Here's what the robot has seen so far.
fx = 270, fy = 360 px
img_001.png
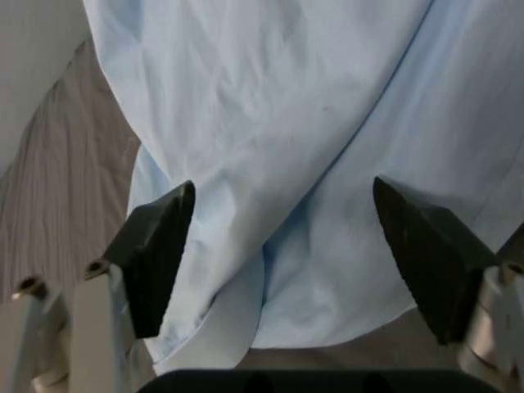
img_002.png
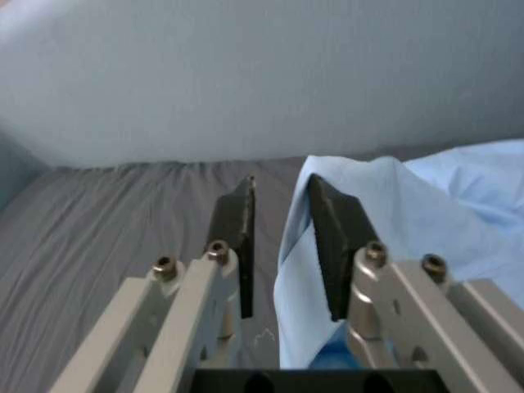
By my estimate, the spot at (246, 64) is 48.5 cm from the camera.
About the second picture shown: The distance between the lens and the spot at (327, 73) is 44.5 cm.
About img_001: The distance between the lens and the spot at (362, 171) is 13.3 cm.
